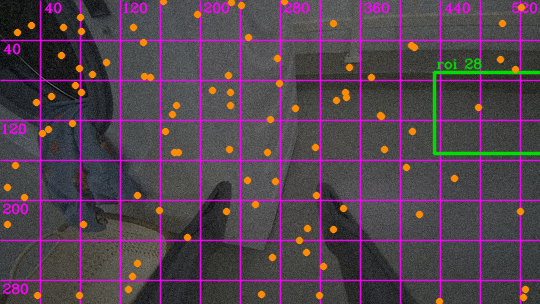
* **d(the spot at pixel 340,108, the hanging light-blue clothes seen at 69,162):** 0.782 m.
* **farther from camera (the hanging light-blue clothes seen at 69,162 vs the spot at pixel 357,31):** The spot at pixel 357,31.
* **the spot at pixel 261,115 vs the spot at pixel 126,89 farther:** The spot at pixel 261,115.
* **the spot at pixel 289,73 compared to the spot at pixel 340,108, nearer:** The spot at pixel 289,73.
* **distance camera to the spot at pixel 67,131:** 0.305 m.
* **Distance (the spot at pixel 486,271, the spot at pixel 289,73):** 0.550 m.
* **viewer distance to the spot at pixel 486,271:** 0.365 m.
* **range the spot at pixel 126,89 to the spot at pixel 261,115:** 0.190 m.
